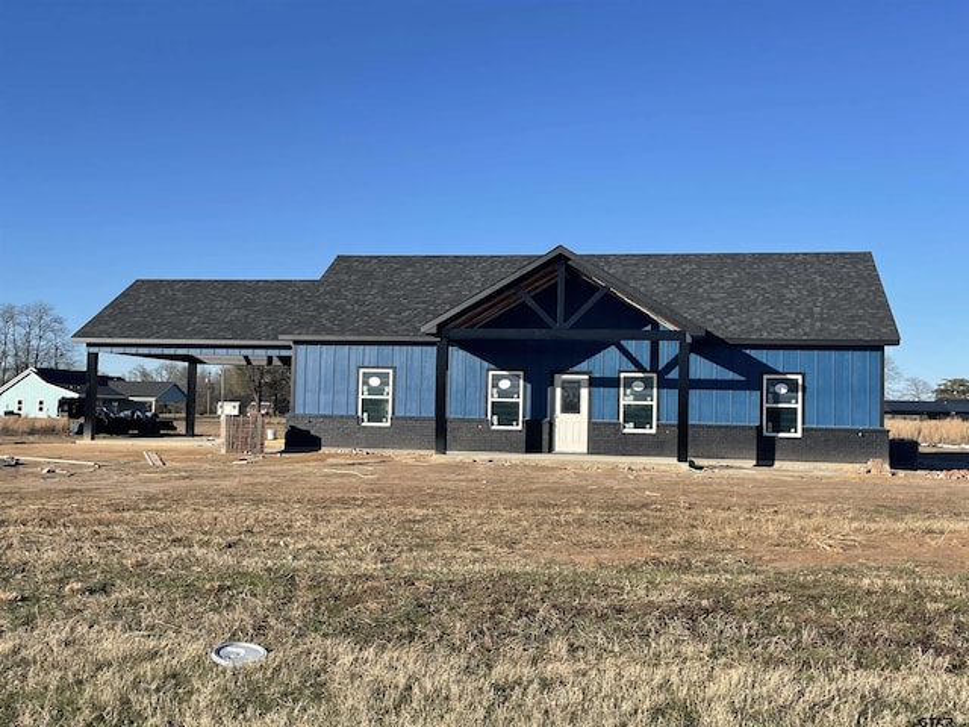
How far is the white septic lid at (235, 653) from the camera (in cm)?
517.6
